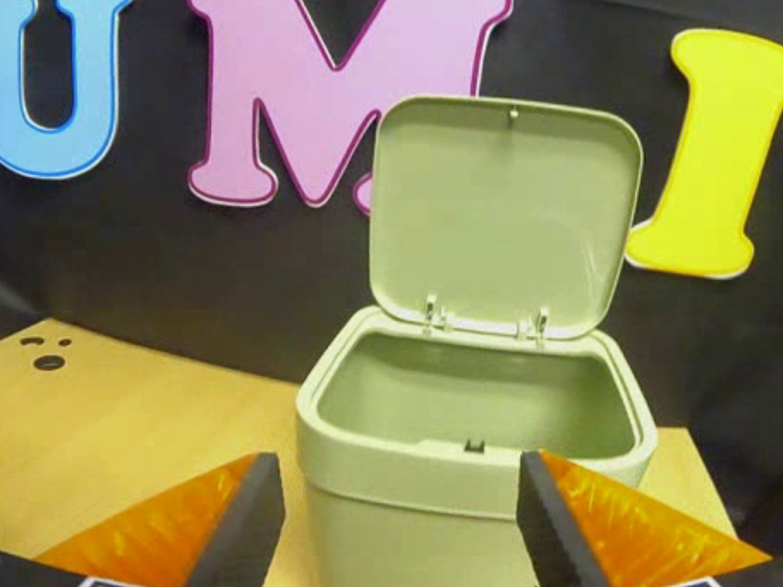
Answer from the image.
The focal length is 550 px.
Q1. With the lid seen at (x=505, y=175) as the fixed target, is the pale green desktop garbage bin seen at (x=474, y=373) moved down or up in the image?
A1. up

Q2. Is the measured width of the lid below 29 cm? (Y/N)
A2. Y

